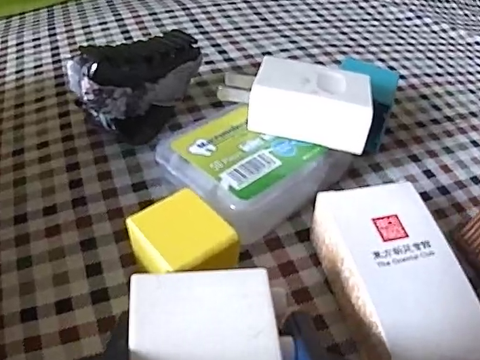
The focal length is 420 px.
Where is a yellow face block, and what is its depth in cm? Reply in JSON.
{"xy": [177, 233], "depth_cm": 12.6}
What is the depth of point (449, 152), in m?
0.202
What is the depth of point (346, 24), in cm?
31.3
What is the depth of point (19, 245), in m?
0.157
